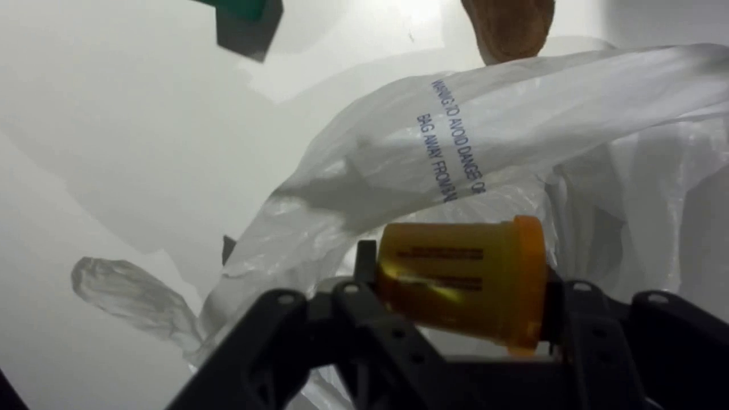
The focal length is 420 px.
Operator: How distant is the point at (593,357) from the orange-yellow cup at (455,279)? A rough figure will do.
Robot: Estimated: 6 centimetres.
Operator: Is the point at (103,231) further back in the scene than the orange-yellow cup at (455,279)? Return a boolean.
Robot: True
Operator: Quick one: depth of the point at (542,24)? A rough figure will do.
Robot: Estimated at 21 centimetres.
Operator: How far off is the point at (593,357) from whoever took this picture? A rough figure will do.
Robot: 9 centimetres from the camera.
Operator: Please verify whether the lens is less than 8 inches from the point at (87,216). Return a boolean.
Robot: False
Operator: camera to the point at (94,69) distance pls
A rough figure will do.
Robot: Close to 31 centimetres.
